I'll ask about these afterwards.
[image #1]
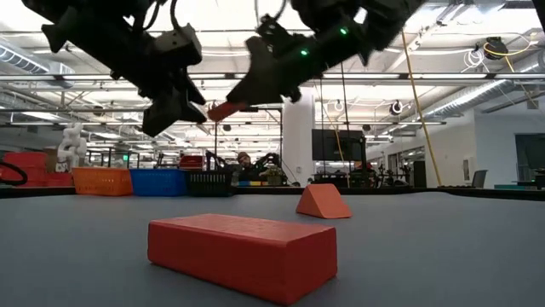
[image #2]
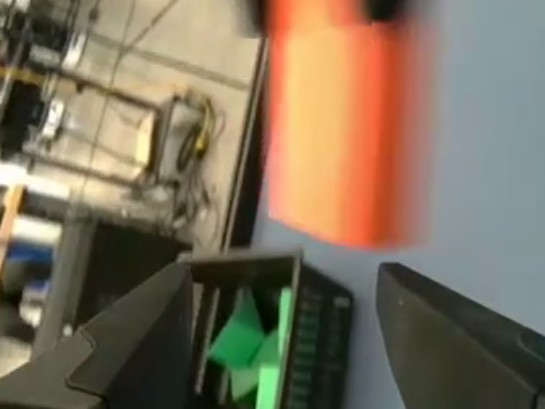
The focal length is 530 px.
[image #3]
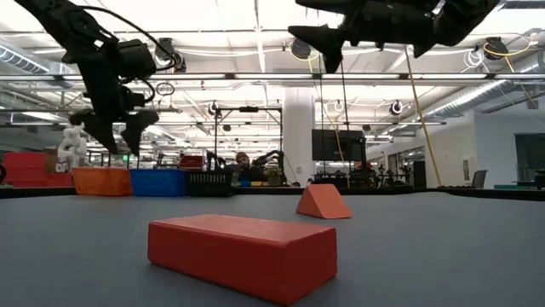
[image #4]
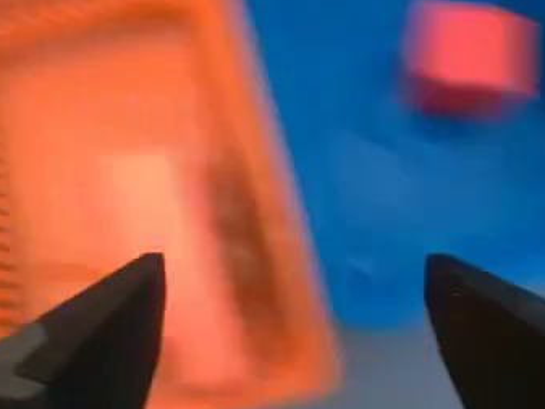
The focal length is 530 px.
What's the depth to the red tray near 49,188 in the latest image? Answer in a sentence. The red tray near 49,188 in the latest image sits about 0.196 meters away.
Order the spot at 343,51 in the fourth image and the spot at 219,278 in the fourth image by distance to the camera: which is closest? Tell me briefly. Going with the spot at 219,278 in the fourth image.
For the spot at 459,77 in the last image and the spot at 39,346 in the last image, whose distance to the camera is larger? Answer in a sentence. The spot at 459,77 in the last image lies farther out.
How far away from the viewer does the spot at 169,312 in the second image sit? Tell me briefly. Depth: 0.078 meters.
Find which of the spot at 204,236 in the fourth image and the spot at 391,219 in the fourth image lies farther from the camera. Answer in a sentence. The spot at 391,219 in the fourth image is further away.
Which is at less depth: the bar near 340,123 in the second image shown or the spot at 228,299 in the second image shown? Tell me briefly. The bar near 340,123 in the second image shown.
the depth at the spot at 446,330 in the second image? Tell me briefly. Estimated at 0.078 meters.
